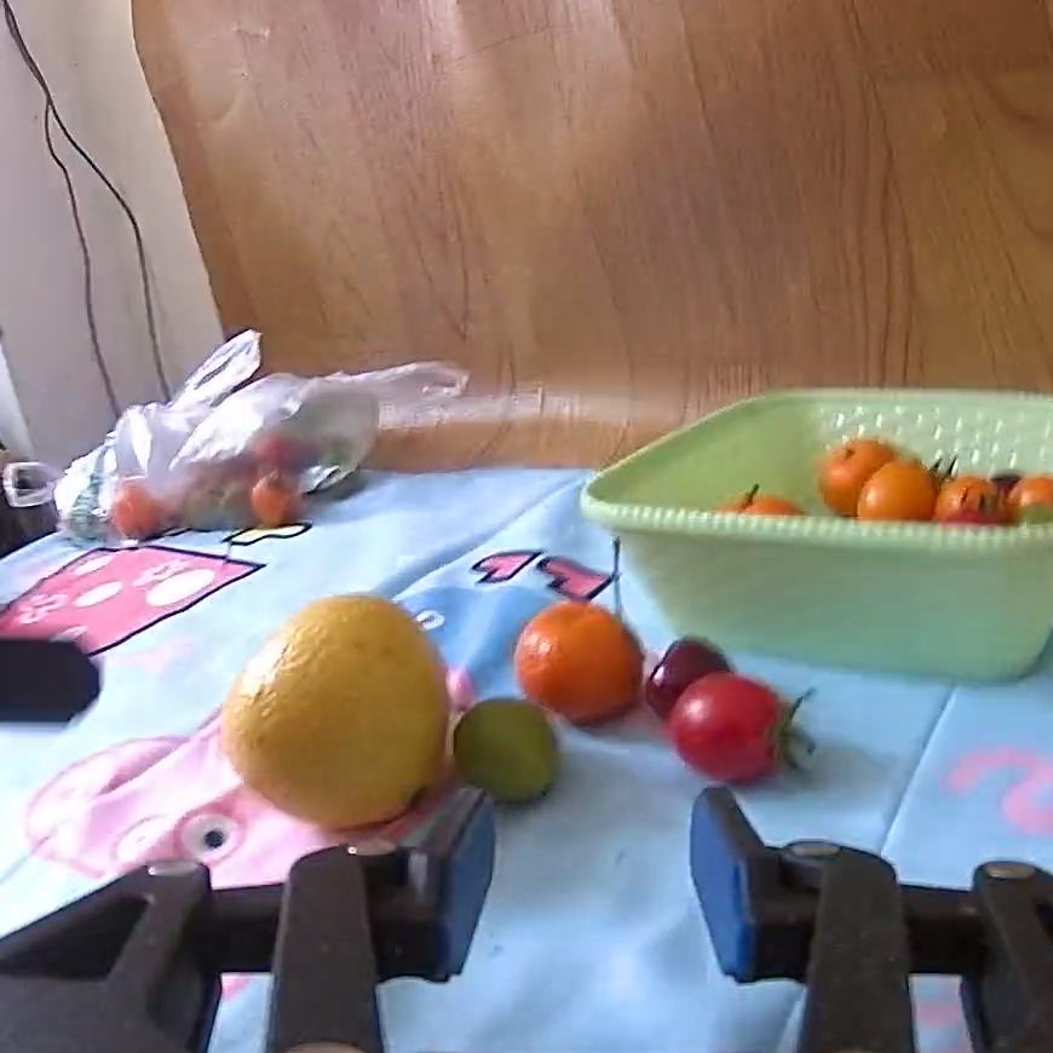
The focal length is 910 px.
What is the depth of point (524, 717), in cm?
23.9
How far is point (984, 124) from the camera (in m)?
0.349
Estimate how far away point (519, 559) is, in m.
0.400
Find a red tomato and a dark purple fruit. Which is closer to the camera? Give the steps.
Red tomato: pixel (728, 729), depth ≈ 22.2 cm
Dark purple fruit: pixel (694, 657), depth ≈ 25.6 cm
Comparison: 22.2 < 25.6
Closer: red tomato
